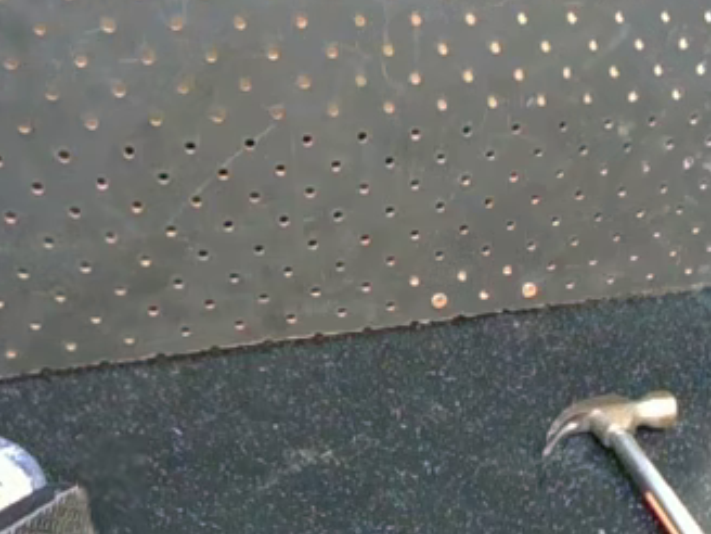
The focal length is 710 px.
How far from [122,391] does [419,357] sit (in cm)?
13.9

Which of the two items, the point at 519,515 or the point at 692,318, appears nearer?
the point at 519,515

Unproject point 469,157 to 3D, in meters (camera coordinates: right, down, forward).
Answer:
(0.056, -0.053, 0.341)

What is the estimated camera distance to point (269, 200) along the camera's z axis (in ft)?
1.084

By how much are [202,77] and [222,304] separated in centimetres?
10.6

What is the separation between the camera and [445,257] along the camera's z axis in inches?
14.19

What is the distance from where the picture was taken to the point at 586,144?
0.350 meters

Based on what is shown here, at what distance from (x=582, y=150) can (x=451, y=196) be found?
7.1cm

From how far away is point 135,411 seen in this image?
1.050 ft

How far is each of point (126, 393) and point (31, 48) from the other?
0.150 meters

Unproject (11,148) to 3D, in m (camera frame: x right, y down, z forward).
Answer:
(-0.138, -0.048, 0.301)

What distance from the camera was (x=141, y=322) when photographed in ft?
1.121

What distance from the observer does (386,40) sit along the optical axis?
313mm

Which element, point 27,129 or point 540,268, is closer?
point 27,129

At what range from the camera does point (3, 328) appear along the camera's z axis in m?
0.329

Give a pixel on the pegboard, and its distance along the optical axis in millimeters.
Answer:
(274, 118), 316 millimeters

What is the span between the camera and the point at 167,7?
293 millimetres

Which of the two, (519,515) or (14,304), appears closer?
(519,515)

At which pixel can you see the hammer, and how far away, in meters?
[653,476], 0.271 meters
